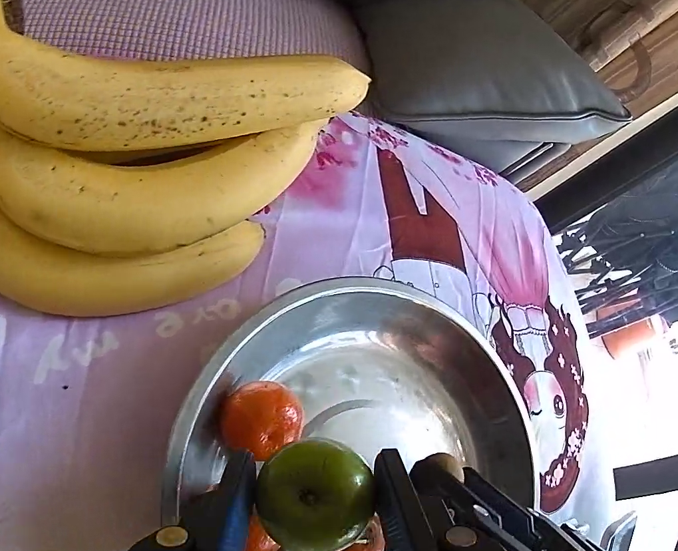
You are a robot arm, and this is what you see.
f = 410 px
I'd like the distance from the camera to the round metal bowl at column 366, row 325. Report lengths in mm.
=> I'd estimate 235 millimetres.
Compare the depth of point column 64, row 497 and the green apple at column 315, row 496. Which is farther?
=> I think point column 64, row 497.
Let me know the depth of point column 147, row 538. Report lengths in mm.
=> About 66 millimetres from the camera.
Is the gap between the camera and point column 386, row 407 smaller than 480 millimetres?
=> Yep
